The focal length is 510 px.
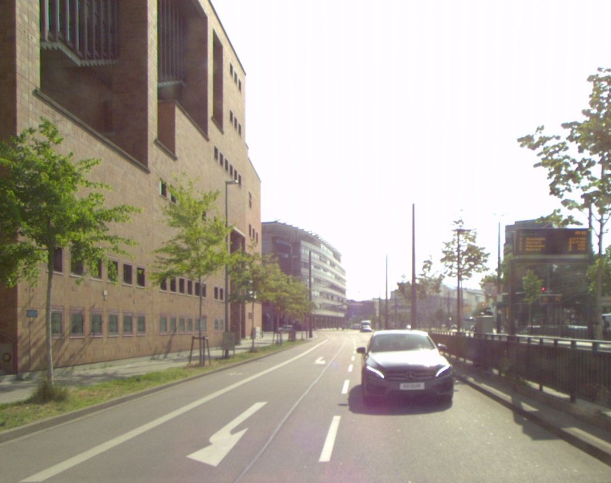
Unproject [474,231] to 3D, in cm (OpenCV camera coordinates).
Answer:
(660, -31, 1968)

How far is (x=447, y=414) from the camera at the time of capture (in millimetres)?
8806

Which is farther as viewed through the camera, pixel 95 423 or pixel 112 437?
pixel 95 423

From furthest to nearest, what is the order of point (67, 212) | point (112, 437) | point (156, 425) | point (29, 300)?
point (29, 300) → point (67, 212) → point (156, 425) → point (112, 437)

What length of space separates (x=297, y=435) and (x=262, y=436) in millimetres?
556

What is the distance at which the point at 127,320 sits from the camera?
69.8 ft

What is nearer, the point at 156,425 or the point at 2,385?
the point at 156,425

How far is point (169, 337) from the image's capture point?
24800mm

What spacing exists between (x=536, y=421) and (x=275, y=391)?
7.35m

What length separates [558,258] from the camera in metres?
11.2

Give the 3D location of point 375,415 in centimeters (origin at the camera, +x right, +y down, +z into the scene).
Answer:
(130, 320, 902)

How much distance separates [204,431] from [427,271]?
25398 mm

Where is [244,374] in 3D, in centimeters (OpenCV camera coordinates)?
(-221, 492, 1858)

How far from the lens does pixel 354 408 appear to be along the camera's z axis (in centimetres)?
990

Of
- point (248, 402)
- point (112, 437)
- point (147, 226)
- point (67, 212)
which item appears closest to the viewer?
point (112, 437)

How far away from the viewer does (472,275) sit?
62.8ft

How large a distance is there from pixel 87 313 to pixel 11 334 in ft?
11.8

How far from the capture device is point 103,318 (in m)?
19.1

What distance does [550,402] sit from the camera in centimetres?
798

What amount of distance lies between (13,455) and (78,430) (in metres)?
1.68

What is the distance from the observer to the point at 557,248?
11.3 m

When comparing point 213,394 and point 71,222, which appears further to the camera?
point 213,394

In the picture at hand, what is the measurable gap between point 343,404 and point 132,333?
13348 mm
